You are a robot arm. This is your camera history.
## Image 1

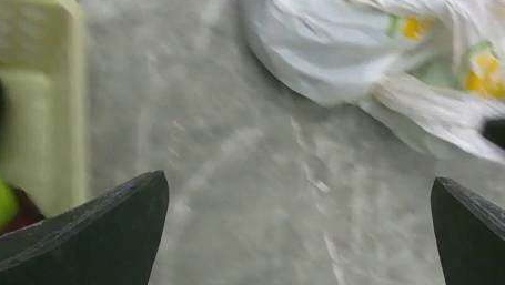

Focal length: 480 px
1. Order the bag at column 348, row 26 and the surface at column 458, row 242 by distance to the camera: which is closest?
The surface at column 458, row 242 is in front.
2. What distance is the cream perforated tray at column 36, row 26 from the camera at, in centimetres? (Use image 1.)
I'd say 28.3 centimeters.
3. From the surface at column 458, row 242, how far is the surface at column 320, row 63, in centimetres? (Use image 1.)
~24.2 centimeters
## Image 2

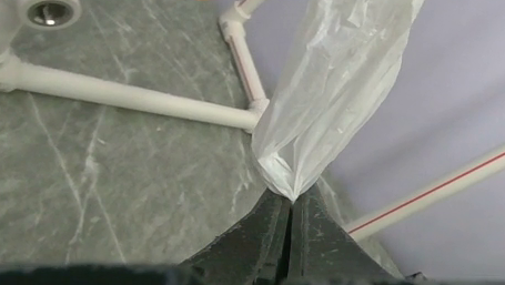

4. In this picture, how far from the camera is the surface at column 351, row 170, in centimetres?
Around 81.9 centimeters.
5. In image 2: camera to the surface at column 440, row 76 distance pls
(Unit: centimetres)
Approximately 69.0 centimeters.
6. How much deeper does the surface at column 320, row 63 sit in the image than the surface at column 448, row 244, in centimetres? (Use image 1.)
22.0 centimeters farther.
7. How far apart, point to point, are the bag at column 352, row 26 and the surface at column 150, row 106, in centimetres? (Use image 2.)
44.4 centimeters or so.
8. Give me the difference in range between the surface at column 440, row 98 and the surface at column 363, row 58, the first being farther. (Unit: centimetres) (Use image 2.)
57.8 centimeters more distance.
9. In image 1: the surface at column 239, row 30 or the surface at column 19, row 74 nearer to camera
The surface at column 19, row 74 is closest.
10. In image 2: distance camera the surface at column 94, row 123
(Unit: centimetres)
Roughly 50.5 centimeters.
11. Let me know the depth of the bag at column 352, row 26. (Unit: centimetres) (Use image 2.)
Close to 12.2 centimeters.
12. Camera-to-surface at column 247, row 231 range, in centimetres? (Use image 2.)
It's about 9.7 centimeters away.
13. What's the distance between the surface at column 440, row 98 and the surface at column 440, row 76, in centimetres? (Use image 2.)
Looks like 3.6 centimeters.
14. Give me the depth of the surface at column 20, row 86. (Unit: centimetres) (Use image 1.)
Its depth is about 32.2 centimeters.
